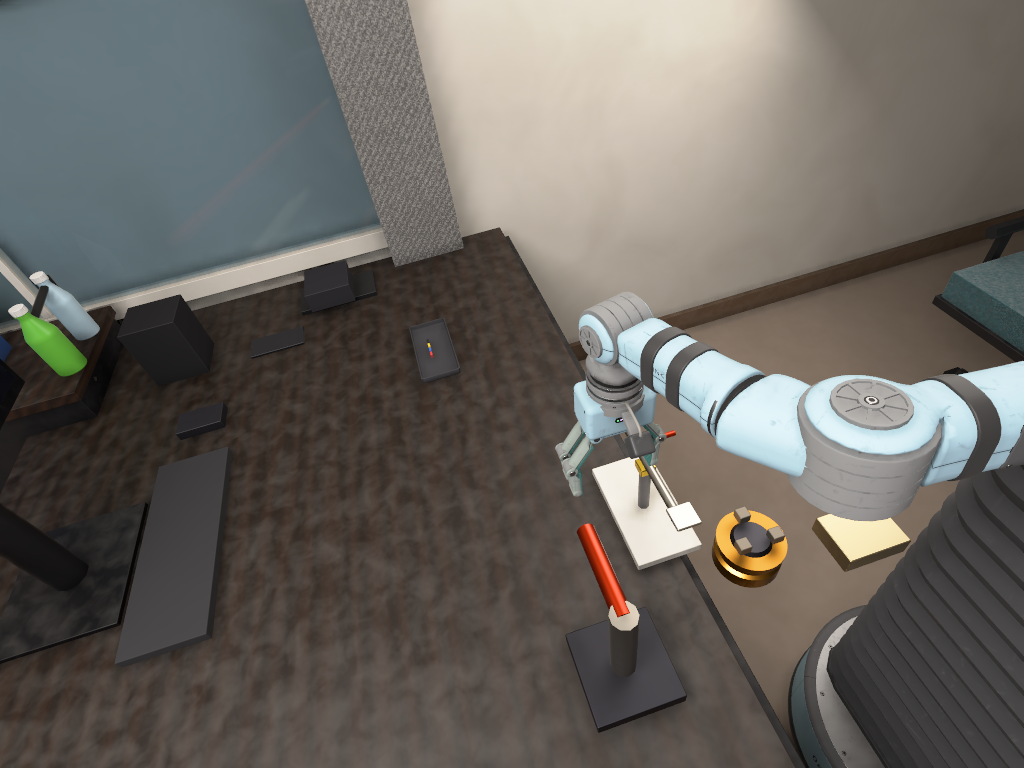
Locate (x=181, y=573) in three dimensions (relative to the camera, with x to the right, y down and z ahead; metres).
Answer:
(-0.640, 0.367, 1.080)

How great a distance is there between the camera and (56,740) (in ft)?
3.010

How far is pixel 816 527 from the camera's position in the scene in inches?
30.64

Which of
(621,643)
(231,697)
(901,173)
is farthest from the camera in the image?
(901,173)

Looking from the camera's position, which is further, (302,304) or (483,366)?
(302,304)

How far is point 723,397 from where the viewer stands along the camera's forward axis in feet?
1.433

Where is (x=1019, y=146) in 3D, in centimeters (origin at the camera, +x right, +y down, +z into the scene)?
(212.4, -99.4, 233.5)

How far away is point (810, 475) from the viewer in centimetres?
40.1

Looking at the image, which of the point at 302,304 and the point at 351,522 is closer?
the point at 351,522

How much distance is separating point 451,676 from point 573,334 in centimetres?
164.8

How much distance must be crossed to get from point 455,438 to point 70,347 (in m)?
1.040

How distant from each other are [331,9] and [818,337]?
6.948 feet

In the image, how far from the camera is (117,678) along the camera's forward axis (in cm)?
97.6

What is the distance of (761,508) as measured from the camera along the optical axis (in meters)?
1.844

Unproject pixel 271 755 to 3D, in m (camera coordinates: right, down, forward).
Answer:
(-0.370, 0.571, 0.858)

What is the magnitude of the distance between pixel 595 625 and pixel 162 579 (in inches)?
32.61

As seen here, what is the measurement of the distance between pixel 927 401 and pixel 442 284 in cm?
142.6

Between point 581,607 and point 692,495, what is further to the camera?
point 692,495

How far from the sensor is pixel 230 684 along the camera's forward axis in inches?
37.08

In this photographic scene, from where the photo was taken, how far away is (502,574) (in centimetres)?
101.2

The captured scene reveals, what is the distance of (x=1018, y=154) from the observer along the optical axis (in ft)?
7.756

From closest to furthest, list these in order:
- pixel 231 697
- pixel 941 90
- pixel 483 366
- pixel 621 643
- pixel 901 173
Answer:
1. pixel 621 643
2. pixel 231 697
3. pixel 483 366
4. pixel 941 90
5. pixel 901 173

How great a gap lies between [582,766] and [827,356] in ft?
6.563
